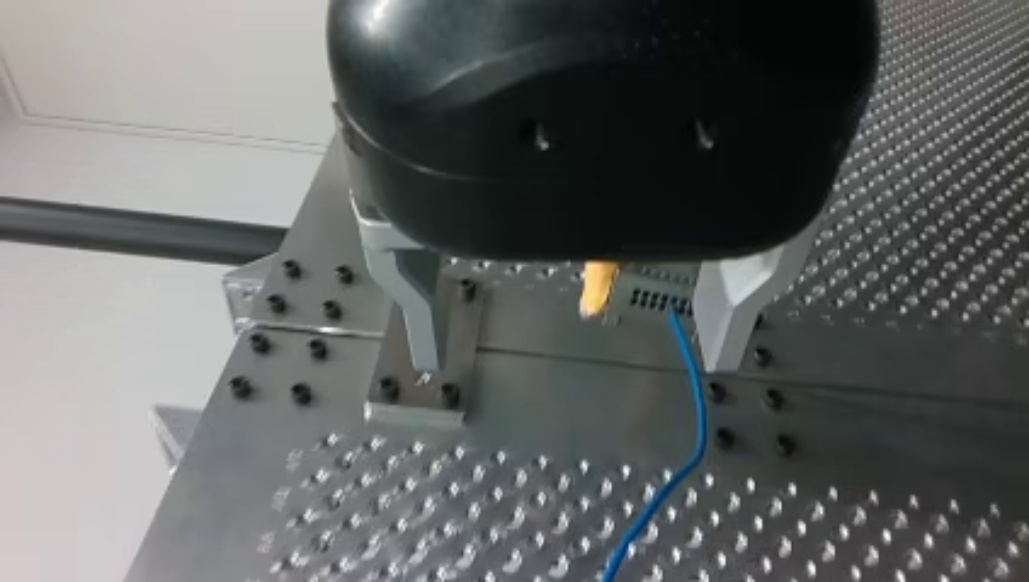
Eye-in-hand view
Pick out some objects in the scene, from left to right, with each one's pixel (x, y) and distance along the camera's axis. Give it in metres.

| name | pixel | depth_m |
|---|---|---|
| black pipe | [188, 238] | 0.491 |
| black bolt | [239, 386] | 0.359 |
| black bolt | [260, 345] | 0.382 |
| black bolt | [302, 394] | 0.360 |
| black bolt | [319, 350] | 0.382 |
| black bolt | [389, 391] | 0.361 |
| black bolt | [450, 394] | 0.362 |
| black bolt | [724, 437] | 0.370 |
| black bolt | [772, 398] | 0.394 |
| black bolt | [785, 444] | 0.369 |

